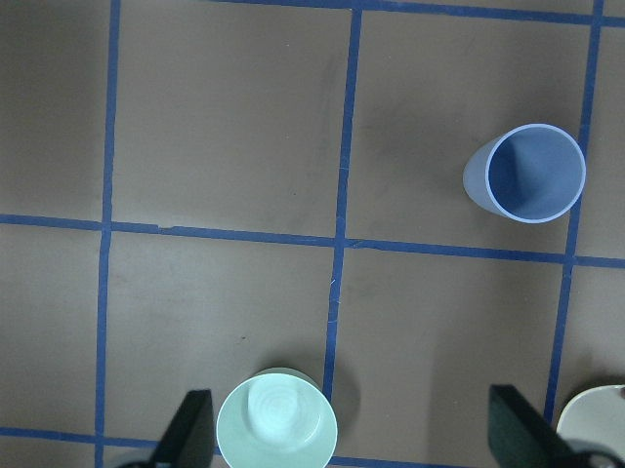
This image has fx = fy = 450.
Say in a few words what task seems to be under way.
Possibly picking up a cup
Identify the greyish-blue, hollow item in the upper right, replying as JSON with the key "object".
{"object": "cup"}
Range to the free cup at pixel (527, 175) (millimeters)? Leave out the unit.
436
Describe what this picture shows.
A tan surface marked with a grid of blue lines is seen from above, with a pale mint cup, a greyish-blue cup, a partly visible white object at the right edge and dark gripper fingers at the bottom.
Depth estimate for the spot at pixel (402, 157), please. (Unit: millimeters) Leave out the unit.
462
Find the depth of the spot at pixel (296, 42). (Unit: millimeters) Leave out the unit.
454
nearer the camera? the spot at pixel (187, 441) or the spot at pixel (152, 69)
spot at pixel (187, 441)
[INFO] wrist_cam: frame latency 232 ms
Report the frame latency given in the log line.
The frame latency is 232 ms.
